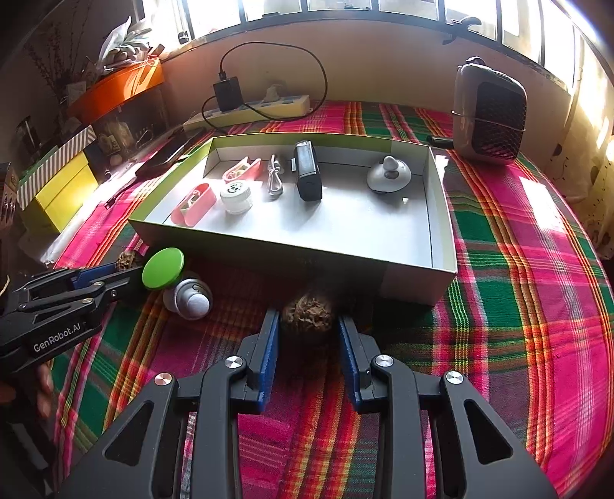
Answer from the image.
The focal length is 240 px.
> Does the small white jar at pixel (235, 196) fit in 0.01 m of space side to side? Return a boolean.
False
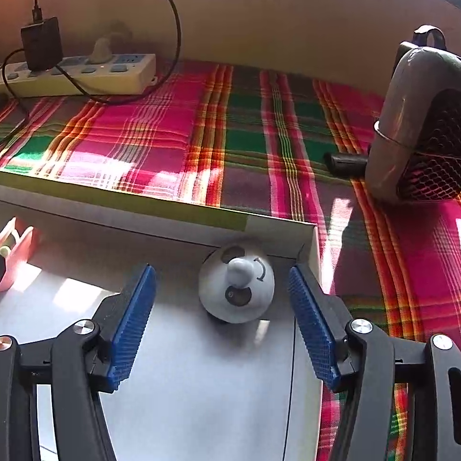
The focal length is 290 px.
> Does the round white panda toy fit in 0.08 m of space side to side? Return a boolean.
True
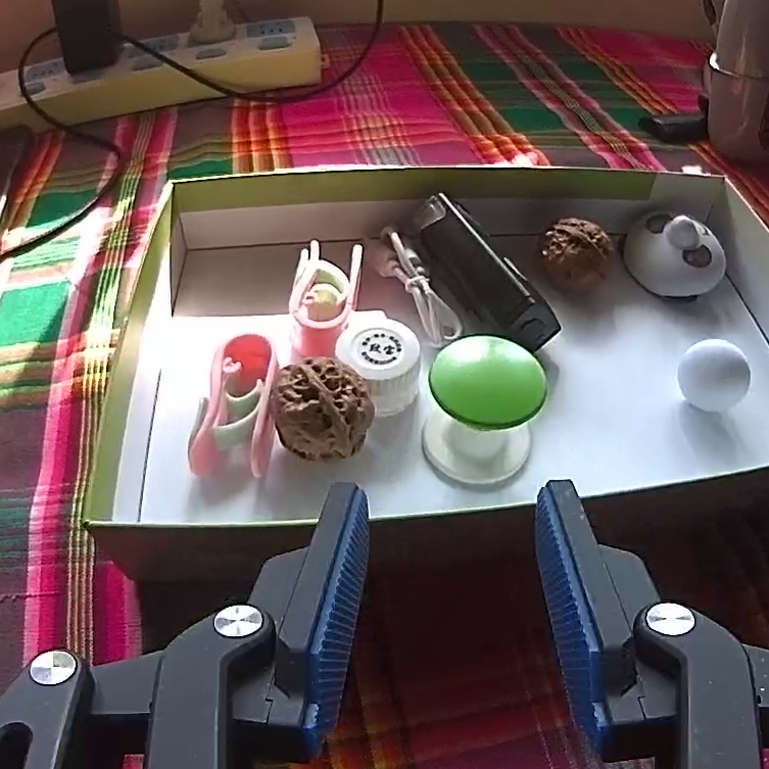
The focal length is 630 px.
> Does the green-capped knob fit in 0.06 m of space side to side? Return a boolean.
True
